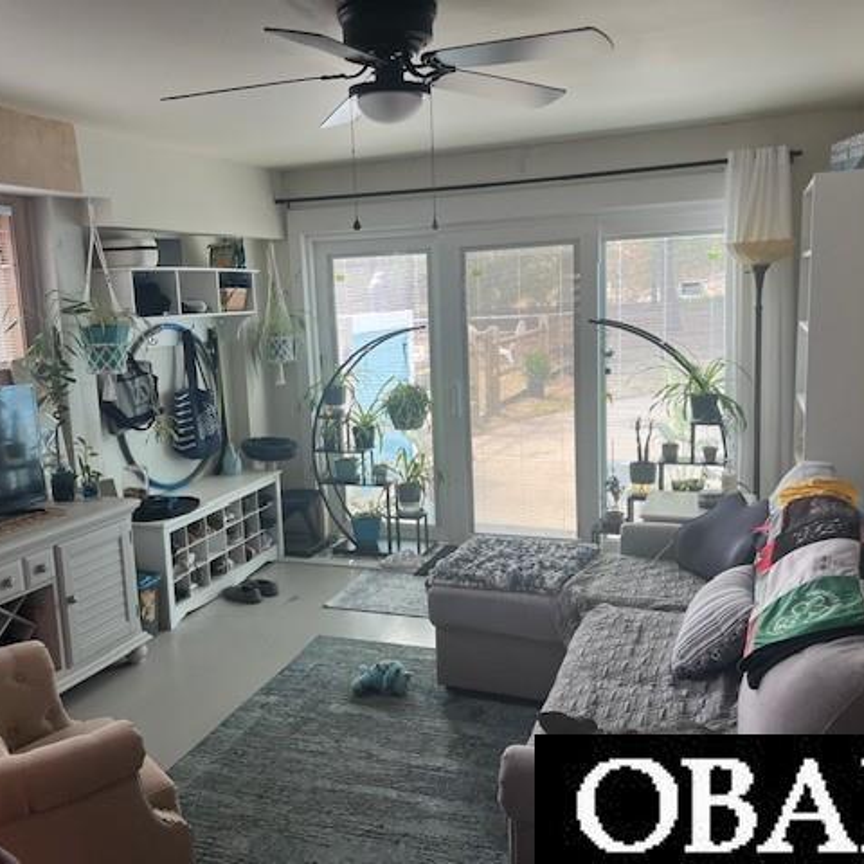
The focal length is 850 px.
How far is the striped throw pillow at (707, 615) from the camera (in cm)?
247.9
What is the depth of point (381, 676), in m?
3.46
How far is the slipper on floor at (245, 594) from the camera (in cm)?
466.0
